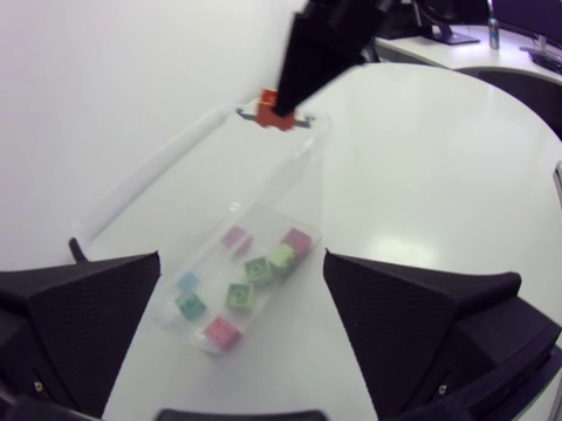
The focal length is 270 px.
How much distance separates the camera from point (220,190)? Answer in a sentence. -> Relative to the camera, point (220,190) sits at a depth of 388 millimetres.
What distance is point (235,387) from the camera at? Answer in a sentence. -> From the lens, point (235,387) is about 254 millimetres away.
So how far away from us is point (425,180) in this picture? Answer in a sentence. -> In this image, the depth of point (425,180) is roughly 411 millimetres.
